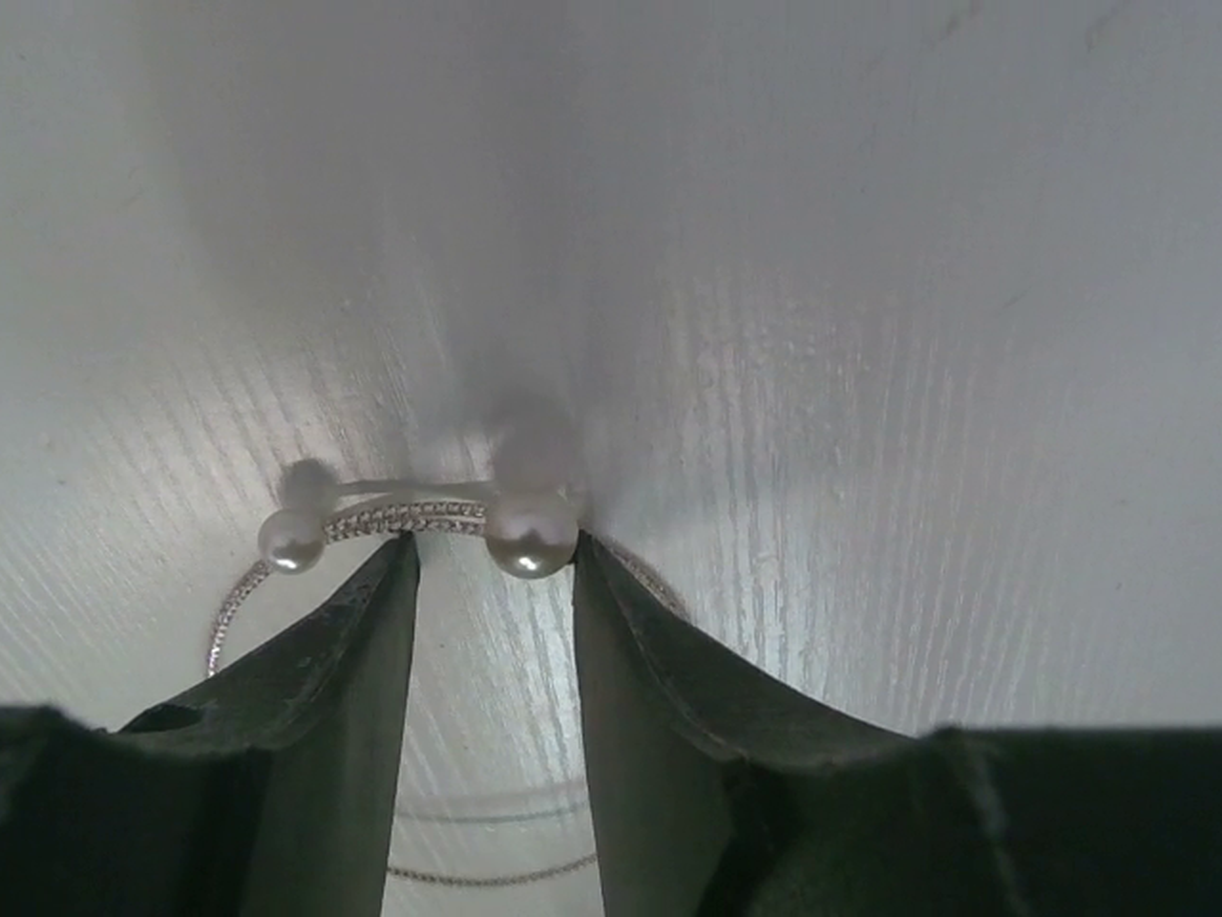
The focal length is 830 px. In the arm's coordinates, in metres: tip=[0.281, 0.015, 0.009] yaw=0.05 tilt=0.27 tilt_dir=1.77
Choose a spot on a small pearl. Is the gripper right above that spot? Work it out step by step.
Small pearl: pixel (531, 524)
Spot straight below the gripper: (492, 552)
Offset right in the image ≈ 0.006 m
Offset up in the image ≈ 0.007 m
Image right, in the arm's axes = (cos(yaw), sin(yaw)) = (cos(0.05), sin(0.05)) = (0.999, 0.050)
Image up, in the arm's axes = (-sin(yaw), cos(yaw)) = (-0.050, 0.999)
Move = offset right × image right + offset up × image up = 0.006 × (0.999, 0.050) + 0.007 × (-0.050, 0.999) = (0.006, 0.007) m
New position = tip + move = (0.281, 0.015) + (0.006, 0.007) = (0.287, 0.022) m
Distance to move = √(0.006² + 0.007²) = 0.009 m
Lined up (within 0.02 m)? 0.009 < 0.02, so yes
